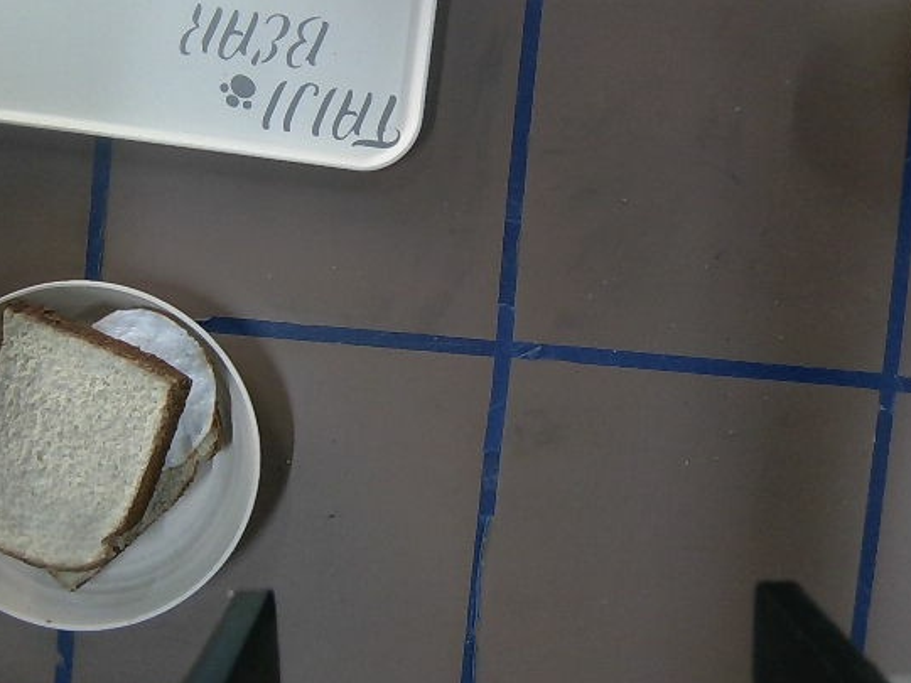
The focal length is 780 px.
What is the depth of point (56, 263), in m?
0.463
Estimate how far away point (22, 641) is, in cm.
47.3
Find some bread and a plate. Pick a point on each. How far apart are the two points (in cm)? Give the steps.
Bread: pixel (80, 414), depth ≈ 42.2 cm
Plate: pixel (188, 543), depth ≈ 46.2 cm
Difference across the image ≈ 9.3 cm
Depth difference = 46.2 − 42.2 = 4.0 cm
Distance = √(difference across the image² + depth difference²) = √(9.3² + 4.0²) = 10.1 cm
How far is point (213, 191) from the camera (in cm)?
46.2
